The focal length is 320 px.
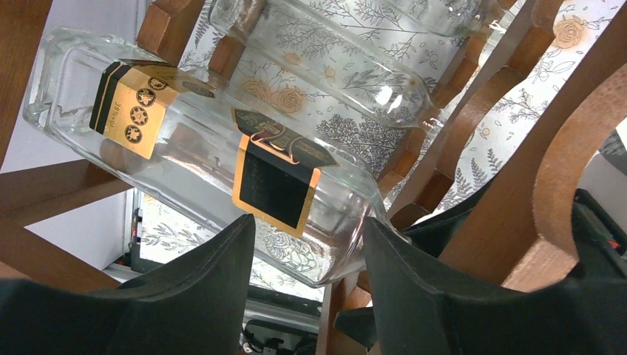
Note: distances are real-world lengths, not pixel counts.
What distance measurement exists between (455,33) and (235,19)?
0.214 m

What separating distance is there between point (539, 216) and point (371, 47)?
0.275 m

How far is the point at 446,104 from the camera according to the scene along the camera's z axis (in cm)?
29.9

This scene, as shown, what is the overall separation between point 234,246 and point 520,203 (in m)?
0.095

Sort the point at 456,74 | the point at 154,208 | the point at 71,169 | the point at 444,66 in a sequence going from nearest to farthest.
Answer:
1. the point at 71,169
2. the point at 456,74
3. the point at 444,66
4. the point at 154,208

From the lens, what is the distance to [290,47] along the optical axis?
1.098ft

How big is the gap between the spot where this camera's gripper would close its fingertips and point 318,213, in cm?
1.2

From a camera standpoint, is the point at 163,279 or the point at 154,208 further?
the point at 154,208

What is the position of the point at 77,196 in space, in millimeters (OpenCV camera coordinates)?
(-148, 10, 195)

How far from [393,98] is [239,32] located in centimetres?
16.9

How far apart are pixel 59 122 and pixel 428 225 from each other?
0.739 feet

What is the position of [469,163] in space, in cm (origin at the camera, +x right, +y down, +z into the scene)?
(16.7, -1.9, 34.2)

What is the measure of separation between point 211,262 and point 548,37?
8.21 inches

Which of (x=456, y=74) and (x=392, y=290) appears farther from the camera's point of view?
(x=456, y=74)

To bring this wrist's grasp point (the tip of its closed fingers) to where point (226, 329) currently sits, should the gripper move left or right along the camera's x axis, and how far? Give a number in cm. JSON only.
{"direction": "left", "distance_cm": 2.5}

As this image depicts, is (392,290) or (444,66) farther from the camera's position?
(444,66)

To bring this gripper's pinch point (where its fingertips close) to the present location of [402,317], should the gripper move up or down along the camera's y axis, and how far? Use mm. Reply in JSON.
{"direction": "down", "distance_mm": 17}

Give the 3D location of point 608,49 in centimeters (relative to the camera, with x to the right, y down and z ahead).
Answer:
(9.3, -4.1, 10.0)

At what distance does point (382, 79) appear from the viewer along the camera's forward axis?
1.087ft

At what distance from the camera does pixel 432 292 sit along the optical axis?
0.206ft

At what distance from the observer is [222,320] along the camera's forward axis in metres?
0.095

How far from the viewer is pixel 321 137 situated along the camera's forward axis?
0.352 m

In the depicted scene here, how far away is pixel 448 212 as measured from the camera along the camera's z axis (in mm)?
201

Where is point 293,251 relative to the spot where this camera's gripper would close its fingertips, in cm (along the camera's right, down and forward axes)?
(-0.9, 1.9, 2.0)

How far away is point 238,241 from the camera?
113 mm

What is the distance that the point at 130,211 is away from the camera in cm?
42.6

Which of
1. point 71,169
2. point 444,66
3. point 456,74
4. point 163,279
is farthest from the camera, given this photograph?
point 444,66
